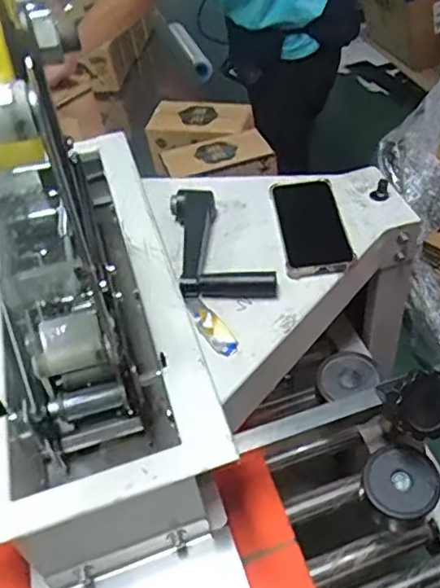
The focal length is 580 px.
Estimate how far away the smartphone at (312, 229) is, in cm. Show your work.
Opposite edges: (304, 181), (322, 273)
True size parallel to the image plane ≈ 11.2 cm
Size in pixels = √((322 - 304)² + (273 - 181)²) = 94 px
Depth = focal length · true size / size in pixels = 580 · 11.2 / 94 = 69.1 cm
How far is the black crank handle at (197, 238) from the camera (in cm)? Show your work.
Opposite edges: (210, 191), (210, 297)
True size parallel to the image plane ≈ 12.1 cm
Size in pixels = 297 - 191 = 106 px
Depth = focal length · true size / size in pixels = 580 · 12.1 / 106 = 66.2 cm
